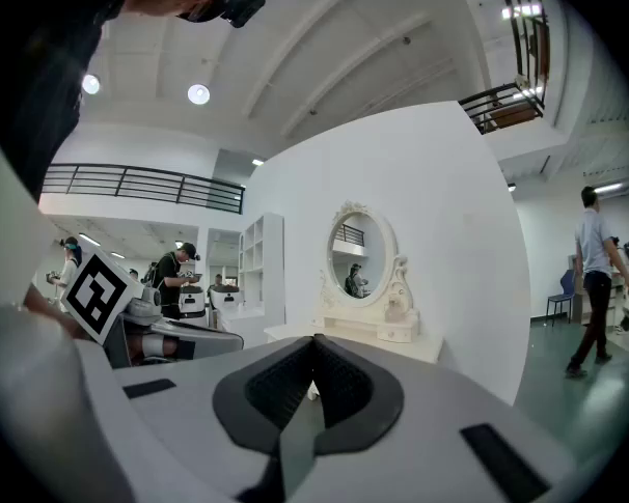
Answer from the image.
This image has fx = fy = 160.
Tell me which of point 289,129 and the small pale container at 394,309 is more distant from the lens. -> Point 289,129 sits farther back.
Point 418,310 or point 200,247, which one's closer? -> The closer one is point 418,310.
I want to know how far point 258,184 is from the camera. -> It's about 2.87 m away.
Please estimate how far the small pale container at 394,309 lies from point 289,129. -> About 5.56 m, straight-line.
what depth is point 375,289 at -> 0.89 m.
